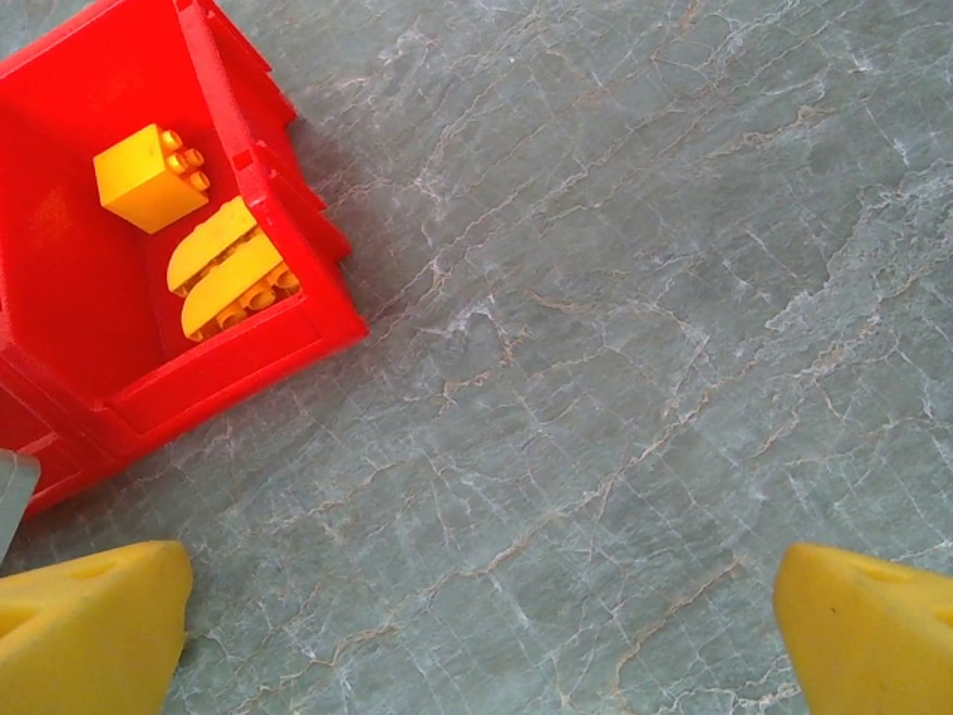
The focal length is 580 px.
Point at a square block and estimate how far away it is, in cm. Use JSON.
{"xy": [154, 185], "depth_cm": 28.3}
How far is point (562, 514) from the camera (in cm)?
22.2
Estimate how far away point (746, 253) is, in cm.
22.7
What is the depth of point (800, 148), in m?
0.23
